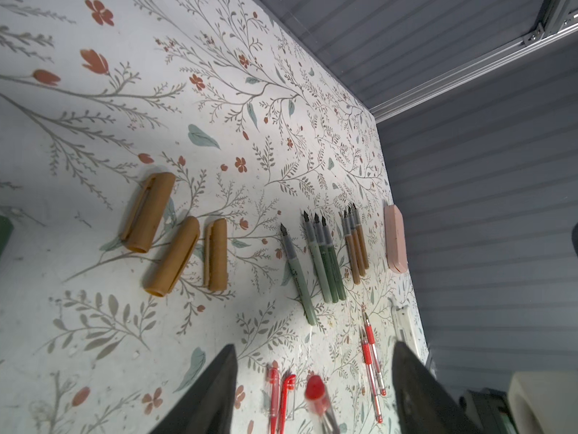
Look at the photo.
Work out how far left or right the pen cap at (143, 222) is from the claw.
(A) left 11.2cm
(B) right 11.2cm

(A) left 11.2cm

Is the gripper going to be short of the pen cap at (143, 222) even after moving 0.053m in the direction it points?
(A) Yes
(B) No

(A) Yes

